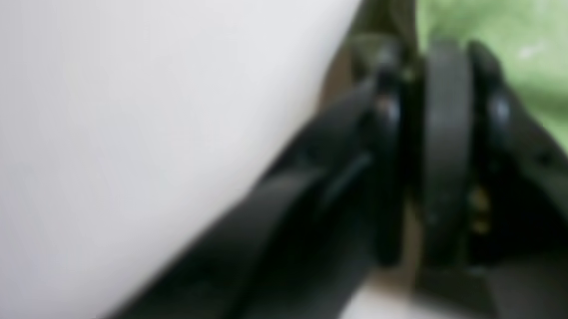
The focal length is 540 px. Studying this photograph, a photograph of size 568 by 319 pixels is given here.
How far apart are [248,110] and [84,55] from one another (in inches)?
2.11

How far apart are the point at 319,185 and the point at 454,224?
0.04 meters

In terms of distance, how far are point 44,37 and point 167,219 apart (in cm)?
6.9

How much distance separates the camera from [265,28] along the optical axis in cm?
17.7

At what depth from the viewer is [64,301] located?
0.642 feet

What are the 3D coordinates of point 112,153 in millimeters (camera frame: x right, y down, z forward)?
(-51, -3, 189)

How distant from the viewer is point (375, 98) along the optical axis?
100 mm

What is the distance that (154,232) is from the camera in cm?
18.8

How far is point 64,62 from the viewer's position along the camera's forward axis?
190 mm

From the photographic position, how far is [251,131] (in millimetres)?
180

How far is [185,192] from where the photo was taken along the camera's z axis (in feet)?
0.61

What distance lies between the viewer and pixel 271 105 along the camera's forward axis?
0.585ft

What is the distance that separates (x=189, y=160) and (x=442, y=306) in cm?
9.3

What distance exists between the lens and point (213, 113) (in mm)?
182

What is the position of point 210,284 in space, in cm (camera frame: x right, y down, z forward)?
(-0.7, 1.4, 6.6)

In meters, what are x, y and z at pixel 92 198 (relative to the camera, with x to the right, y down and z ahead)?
(-0.057, 0.011, 0.191)

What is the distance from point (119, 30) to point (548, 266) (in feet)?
0.50

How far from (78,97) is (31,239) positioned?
4.7 cm
